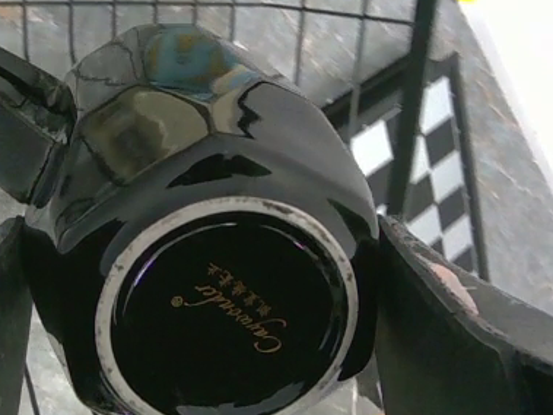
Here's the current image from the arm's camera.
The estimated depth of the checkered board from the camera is 22 in.
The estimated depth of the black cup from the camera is 4 in.
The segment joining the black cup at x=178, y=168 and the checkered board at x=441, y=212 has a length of 19 in.
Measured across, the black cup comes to 3 in.
